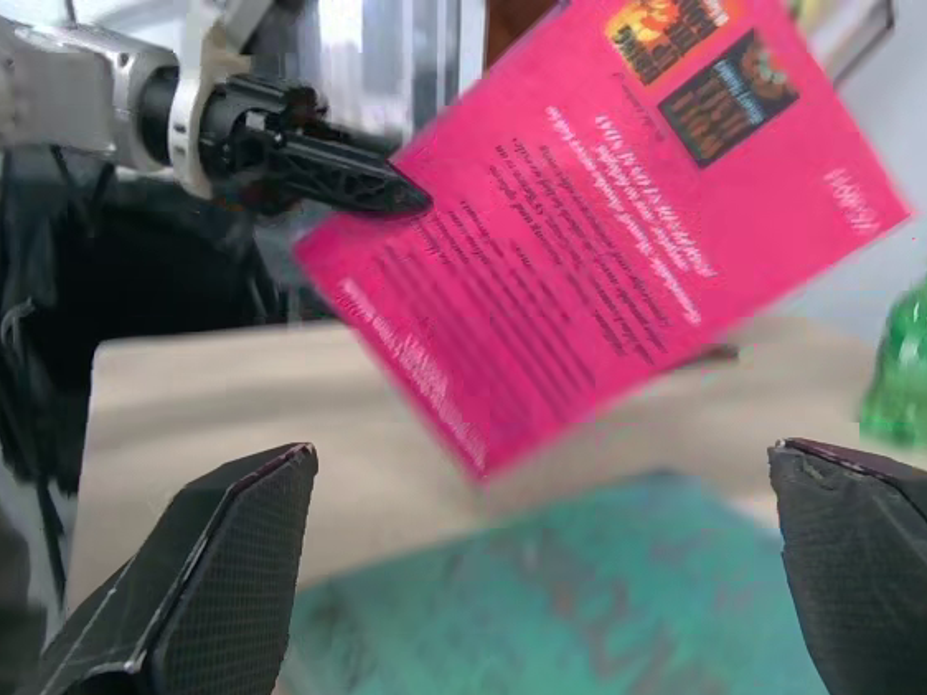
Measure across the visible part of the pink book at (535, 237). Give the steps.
Physical size: about 22.3 cm
Edges: (370, 345), (813, 59)
Size in the image = sqrt((813 - 370)^2 + (345 - 59)^2) = 527 px
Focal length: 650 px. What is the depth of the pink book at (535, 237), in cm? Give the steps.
Depth = focal length * physical size / size in the image = 650 * 22.3 / 527 = 27.5 cm
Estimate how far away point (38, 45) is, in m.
0.296
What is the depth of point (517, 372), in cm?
31.0
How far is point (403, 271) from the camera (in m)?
0.308
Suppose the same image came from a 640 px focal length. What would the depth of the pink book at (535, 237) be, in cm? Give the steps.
Depth = focal length * physical size / size in the image = 640 * 22.3 / 527 = 27.1 cm
